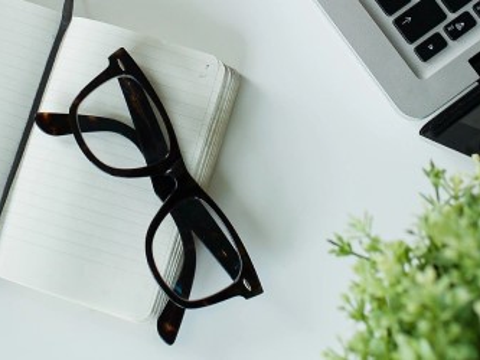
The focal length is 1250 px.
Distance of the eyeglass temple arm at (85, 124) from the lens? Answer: 63.6 cm
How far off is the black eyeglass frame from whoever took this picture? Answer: 62.8 cm
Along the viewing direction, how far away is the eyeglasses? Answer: 63.6 cm
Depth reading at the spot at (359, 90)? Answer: 65.5 cm
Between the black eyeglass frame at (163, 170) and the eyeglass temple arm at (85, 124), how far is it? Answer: 4.7 cm
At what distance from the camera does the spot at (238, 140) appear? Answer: 66.0 cm
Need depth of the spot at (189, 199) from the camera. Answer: 63.3 cm
